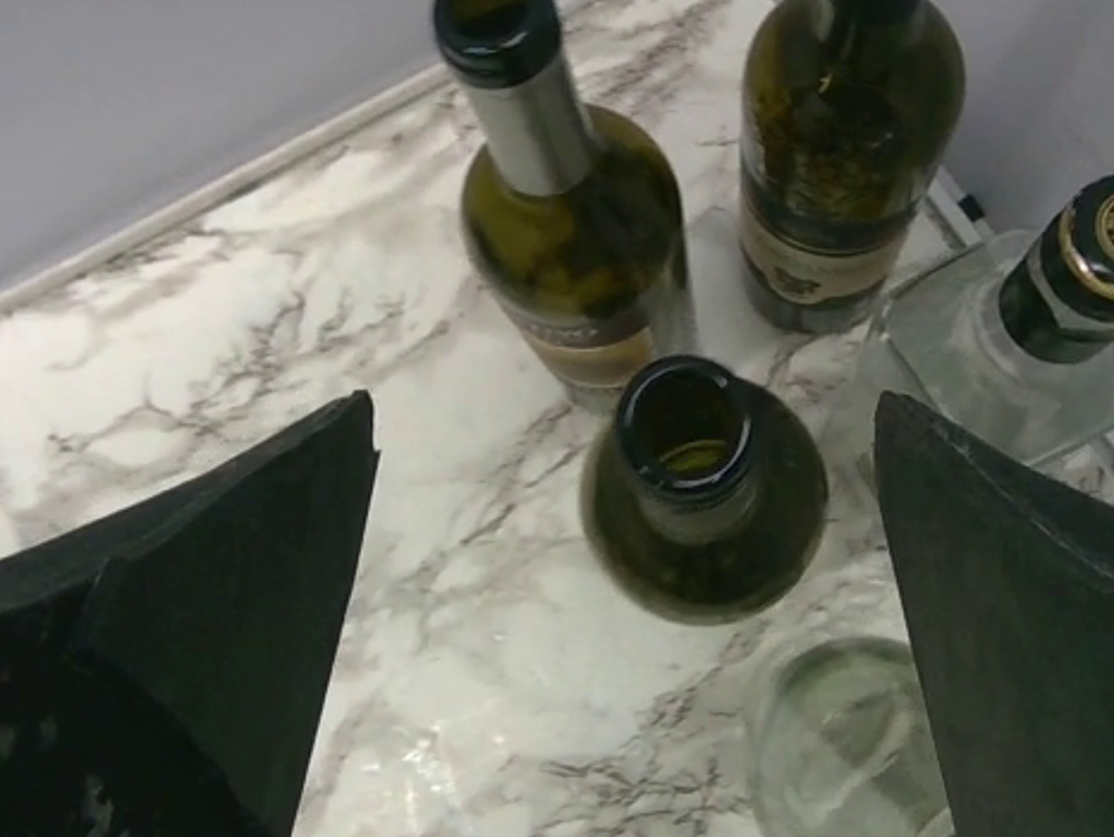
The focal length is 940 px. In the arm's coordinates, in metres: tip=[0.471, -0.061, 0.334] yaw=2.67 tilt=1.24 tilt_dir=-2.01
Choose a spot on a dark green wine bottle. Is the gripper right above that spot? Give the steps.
Dark green wine bottle: pixel (706, 479)
Going straight down, the gripper lands at: (638, 452)
Offset right in the image ~ 0.013 m
Offset up in the image ~ -0.006 m
Image right, in the arm's axes = (cos(yaw), sin(yaw)) = (cos(2.67), sin(2.67)) = (-0.891, 0.454)
Image up, in the arm's axes = (-sin(yaw), cos(yaw)) = (-0.454, -0.891)
Move = offset right * image right + offset up * image up = 0.013 * (-0.891, 0.454) + (-0.006) * (-0.454, -0.891) = (-0.009, 0.011) m
Goal = tip + move = (0.471, -0.061) + (-0.009, 0.011) = (0.462, -0.050) m
Distance to move = sqrt((-0.009)**2 + 0.011**2) = 0.014 m
Lined up (within 0.02 m)? 0.014 < 0.02, so yes
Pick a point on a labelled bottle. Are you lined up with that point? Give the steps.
Labelled bottle: pixel (1002, 338)
Going straight down, the gripper lands at: (638, 452)
Offset right in the image ~ 0.089 m
Offset up in the image ~ 0.042 m
Image right, in the arm's axes = (cos(yaw), sin(yaw)) = (cos(2.67), sin(2.67)) = (-0.891, 0.454)
Image up, in the arm's axes = (-sin(yaw), cos(yaw)) = (-0.454, -0.891)
Move = offset right * image right + offset up * image up = 0.089 * (-0.891, 0.454) + 0.042 * (-0.454, -0.891) = (-0.098, 0.003) m
Goal = tip + move = (0.471, -0.061) + (-0.098, 0.003) = (0.373, -0.058) m
Distance to move = sqrt((-0.098)**2 + 0.003**2) = 0.098 m
Lined up (within 0.02 m)? 0.098 >= 0.02, so no
